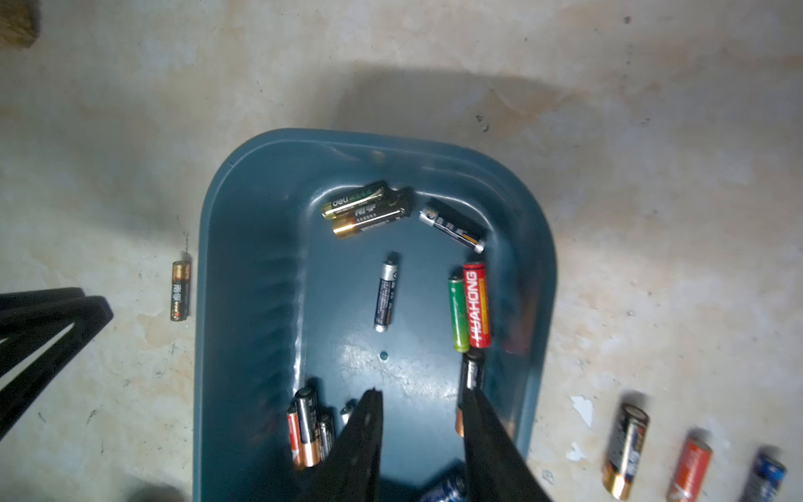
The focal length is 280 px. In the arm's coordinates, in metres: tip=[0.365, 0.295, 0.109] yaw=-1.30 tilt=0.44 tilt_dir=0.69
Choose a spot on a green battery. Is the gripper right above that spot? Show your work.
Green battery: pixel (456, 281)
Going straight down, the gripper lands at: (443, 322)
Offset right in the image ~ 0.008 m
Offset up in the image ~ 0.027 m
Image right, in the arm's axes = (cos(yaw), sin(yaw)) = (cos(-1.30), sin(-1.30)) = (0.267, -0.964)
Image up, in the arm's axes = (-sin(yaw), cos(yaw)) = (0.964, 0.267)
Move = offset right * image right + offset up * image up = 0.008 * (0.267, -0.964) + 0.027 * (0.964, 0.267) = (0.028, -0.001) m
New position = tip + move = (0.365, 0.295) + (0.028, -0.001) = (0.393, 0.294) m
Distance to move = sqrt(0.028**2 + (-0.001)**2) = 0.028 m
Lined up (within 0.02 m)? 0.028 >= 0.02, so no
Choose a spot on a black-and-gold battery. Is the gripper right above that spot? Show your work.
Black-and-gold battery: pixel (180, 293)
Going straight down, the gripper lands at: (443, 322)
Offset right in the image ~ -0.200 m
Offset up in the image ~ 0.009 m
Image right, in the arm's axes = (cos(yaw), sin(yaw)) = (cos(-1.30), sin(-1.30)) = (0.267, -0.964)
Image up, in the arm's axes = (-sin(yaw), cos(yaw)) = (0.964, 0.267)
Move = offset right * image right + offset up * image up = -0.200 * (0.267, -0.964) + 0.009 * (0.964, 0.267) = (-0.045, 0.195) m
New position = tip + move = (0.365, 0.295) + (-0.045, 0.195) = (0.320, 0.490) m
Distance to move = sqrt((-0.045)**2 + 0.195**2) = 0.200 m
Lined up (within 0.02 m)? 0.200 >= 0.02, so no
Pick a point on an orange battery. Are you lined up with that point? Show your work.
Orange battery: pixel (695, 457)
Going straight down, the gripper lands at: (443, 322)
Offset right in the image ~ 0.142 m
Offset up in the image ~ -0.063 m
Image right, in the arm's axes = (cos(yaw), sin(yaw)) = (cos(-1.30), sin(-1.30)) = (0.267, -0.964)
Image up, in the arm's axes = (-sin(yaw), cos(yaw)) = (0.964, 0.267)
Move = offset right * image right + offset up * image up = 0.142 * (0.267, -0.964) + (-0.063) * (0.964, 0.267) = (-0.023, -0.154) m
New position = tip + move = (0.365, 0.295) + (-0.023, -0.154) = (0.342, 0.141) m
Distance to move = sqrt((-0.023)**2 + (-0.154)**2) = 0.156 m
Lined up (within 0.02 m)? 0.156 >= 0.02, so no
